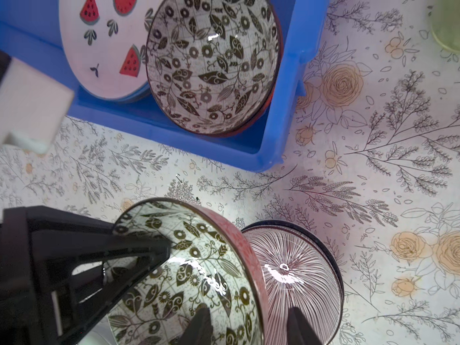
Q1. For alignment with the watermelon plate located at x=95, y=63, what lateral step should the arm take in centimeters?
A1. Left: 19.2 cm

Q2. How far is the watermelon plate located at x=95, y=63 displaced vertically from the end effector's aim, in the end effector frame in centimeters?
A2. Up: 10.0 cm

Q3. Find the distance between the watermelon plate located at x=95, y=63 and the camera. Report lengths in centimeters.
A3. Roughly 28.6 cm

